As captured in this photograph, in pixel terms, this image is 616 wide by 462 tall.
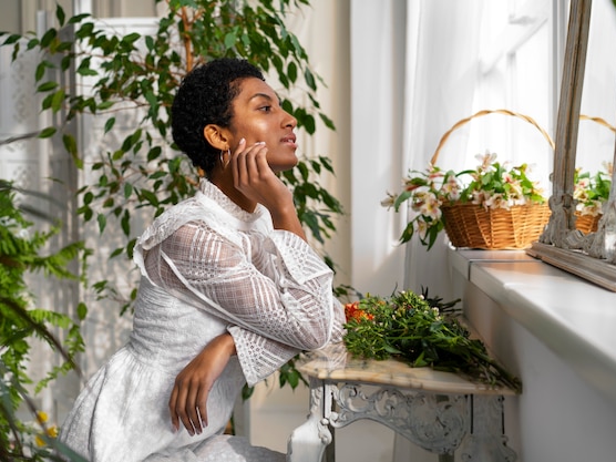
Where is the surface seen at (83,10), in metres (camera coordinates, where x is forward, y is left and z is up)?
(4.12, 1.11, 1.09)

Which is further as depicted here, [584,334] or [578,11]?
[578,11]

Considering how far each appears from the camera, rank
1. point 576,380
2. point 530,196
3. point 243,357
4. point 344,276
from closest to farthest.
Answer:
1. point 576,380
2. point 243,357
3. point 530,196
4. point 344,276

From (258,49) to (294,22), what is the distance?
1.10 m

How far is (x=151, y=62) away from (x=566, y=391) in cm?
224

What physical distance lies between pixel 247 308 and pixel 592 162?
0.74m

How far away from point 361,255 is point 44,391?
1.91m

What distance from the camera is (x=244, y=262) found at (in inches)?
60.7

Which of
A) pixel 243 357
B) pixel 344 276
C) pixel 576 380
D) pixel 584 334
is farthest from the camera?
pixel 344 276

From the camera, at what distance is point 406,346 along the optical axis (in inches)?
68.6

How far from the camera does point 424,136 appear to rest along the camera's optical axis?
9.00 feet

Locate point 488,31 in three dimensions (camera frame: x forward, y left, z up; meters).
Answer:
(3.18, -0.68, 0.75)

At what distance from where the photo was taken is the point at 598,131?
158 cm

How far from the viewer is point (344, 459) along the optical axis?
3.62 metres

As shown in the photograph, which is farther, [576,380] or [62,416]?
[62,416]

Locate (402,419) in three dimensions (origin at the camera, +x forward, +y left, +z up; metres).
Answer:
(1.63, -0.18, -0.37)

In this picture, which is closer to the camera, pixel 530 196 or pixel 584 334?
pixel 584 334

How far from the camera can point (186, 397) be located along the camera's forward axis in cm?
147

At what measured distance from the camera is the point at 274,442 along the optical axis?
3.97m

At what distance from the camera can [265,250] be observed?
1689mm

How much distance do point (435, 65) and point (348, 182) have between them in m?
1.33

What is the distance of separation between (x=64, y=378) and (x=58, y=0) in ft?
7.14

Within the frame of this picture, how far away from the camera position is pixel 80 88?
13.5ft
